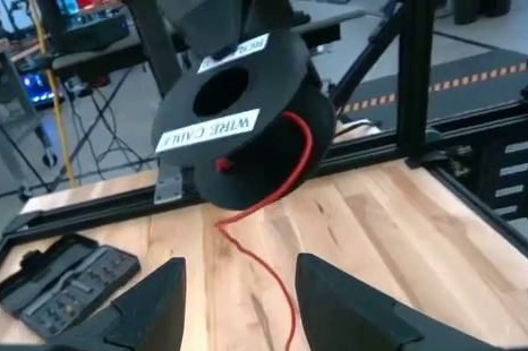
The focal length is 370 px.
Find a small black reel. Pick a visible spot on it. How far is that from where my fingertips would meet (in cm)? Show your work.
Where the fingertips would meet: at (246, 271), depth ≈ 11.0 cm
Small black reel: at (223, 134), depth ≈ 12.9 cm
Forward = object depth − fingertip depth = 12.9 − 11.0 = 1.9 cm
Right of the fingertips ≈ -0.6 cm
Down from the fingertips ≈ -4.5 cm
Straight-line distance = √(forward² + right² + down²) = √(1.9² + (-0.6)² + (-4.5)²) = 4.9 cm
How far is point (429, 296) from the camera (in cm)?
38.9
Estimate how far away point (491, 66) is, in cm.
256.3
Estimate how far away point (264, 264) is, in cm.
48.6
